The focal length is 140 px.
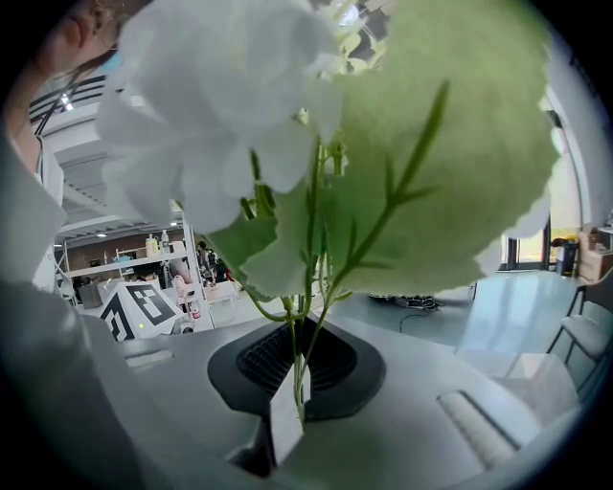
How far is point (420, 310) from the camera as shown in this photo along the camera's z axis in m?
1.385

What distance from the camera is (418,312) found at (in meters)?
1.361

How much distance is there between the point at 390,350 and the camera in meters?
0.359

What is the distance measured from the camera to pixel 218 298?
1.777 meters

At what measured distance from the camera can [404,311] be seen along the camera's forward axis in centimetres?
145.5

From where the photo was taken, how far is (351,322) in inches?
22.32
